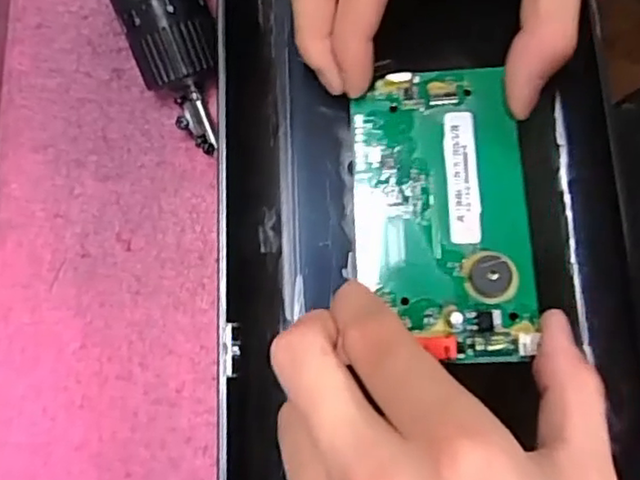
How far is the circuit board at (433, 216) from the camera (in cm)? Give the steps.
Edge pixels: (434, 71), (449, 362)
Actual span ≈ 10.3 cm
Span in pixels = √((449 − 434)² + (362 − 71)²) = 291 px
Focal length ≈ 650 px
Depth = focal length × actual span ÷ span in pixels = 650 × 10.3 ÷ 291 = 23.0 cm
